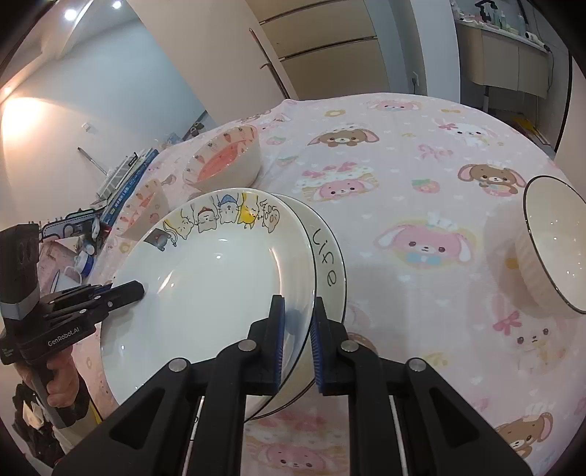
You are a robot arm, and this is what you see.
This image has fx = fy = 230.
Need depth of the point at column 344, row 125 from the camera. (Unit: inches) Round it. Number only. 12
Tell me the distance between the camera and the point at column 149, row 322. (Unit: inches) Round it. Number only. 7
Okay, the point at column 266, row 233 versus the point at column 105, row 282: which one's closer to the camera? point at column 266, row 233
Any idea how far the point at column 344, row 125 is from the point at column 149, row 322, in inches? Round it. Number only. 14
What's the range from the camera to the point at column 269, row 339, in inches? Round it. Number only. 3
